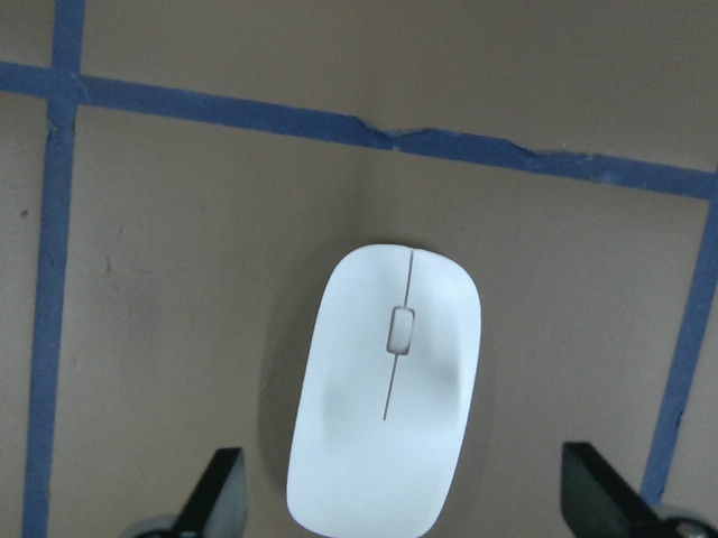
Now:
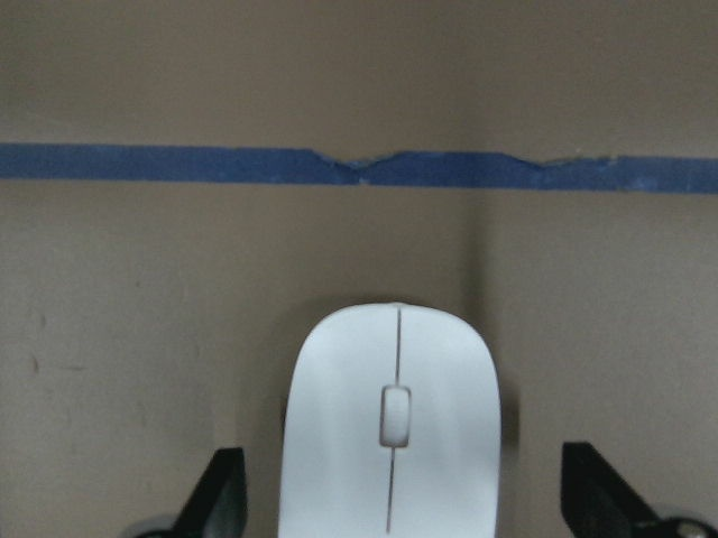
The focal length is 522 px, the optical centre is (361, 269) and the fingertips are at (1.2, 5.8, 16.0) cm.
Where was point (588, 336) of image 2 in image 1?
[554, 293]
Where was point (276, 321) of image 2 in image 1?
[312, 250]
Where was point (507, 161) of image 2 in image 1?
[508, 147]
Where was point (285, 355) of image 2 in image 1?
[315, 279]
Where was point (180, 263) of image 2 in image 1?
[240, 195]
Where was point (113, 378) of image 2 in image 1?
[172, 282]
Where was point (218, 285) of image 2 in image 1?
[268, 216]
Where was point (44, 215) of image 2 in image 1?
[133, 142]
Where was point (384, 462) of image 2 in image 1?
[388, 364]
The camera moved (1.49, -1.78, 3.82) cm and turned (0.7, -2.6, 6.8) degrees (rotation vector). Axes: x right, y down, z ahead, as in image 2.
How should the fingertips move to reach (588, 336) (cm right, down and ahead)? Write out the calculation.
Match in image 1: (554, 293)
Lens distortion: small
With the camera's turn undone = (554, 293) rotated by (-0.7, 2.6, -6.8) degrees = (583, 275)
Disparity in y = 275 - 336 = -61 px
Pixels from centre = 275 - 269 = 6 px
Depth = (focal length * move down - pixels from centre * move ahead) / disparity = (522 * (-1.78) - 6 * 3.82) / (-61) = (-929.16 - 22.92) / (-61) = -952.08 / (-61) = 15.6 cm
Right of the camera = (x - centre x) * depth / focal length = (588 - 361) * 15.6 / 522 = 6.8 cm
Down from the camera = (y - centre y) * depth / focal length = (336 - 269) * 15.6 / 522 = 2.0 cm
Offset = (right, down, depth) - fingertips = (6.8, 2.0, 15.6) - (1.2, 5.8, 16.0) = (5.6, -3.8, -0.4) cm
Between the fingers? no
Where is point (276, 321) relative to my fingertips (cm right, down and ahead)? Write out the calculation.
Match in image 1: (312, 250)
Lens distortion: small
With the camera's turn undone = (312, 250) rotated by (-0.7, 2.6, -6.8) degrees = (334, 261)
Disparity in y = 261 - 321 = -60 px
Pixels from centre = 261 - 269 = -8 px
Depth = (focal length * move down - pixels from centre * move ahead) / disparity = (522 * (-1.78) - (-8) * 3.82) / (-60) = (-929.16 - (-30.56)) / (-60) = -898.6 / (-60) = 15.0 cm
Right of the camera = (x - centre x) * depth / focal length = (276 - 361) * 15.0 / 522 = -2.4 cm
Down from the camera = (y - centre y) * depth / focal length = (321 - 269) * 15.0 / 522 = 1.5 cm
Offset = (right, down, depth) - fingertips = (-2.4, 1.5, 15.0) - (1.2, 5.8, 16.0) = (-3.6, -4.3, -1.0) cm
Between the fingers? no
